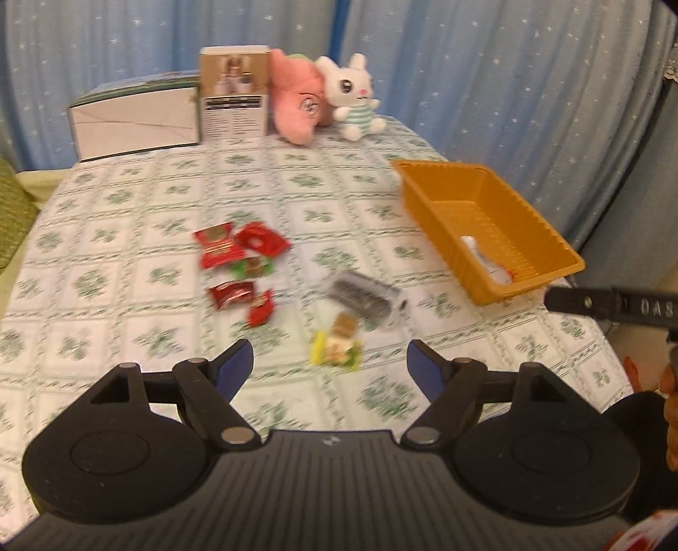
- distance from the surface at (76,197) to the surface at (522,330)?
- 68.9 cm
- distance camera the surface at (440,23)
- 64.8 cm
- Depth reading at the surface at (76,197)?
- 38.9 cm
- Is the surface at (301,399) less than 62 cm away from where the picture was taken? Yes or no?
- yes
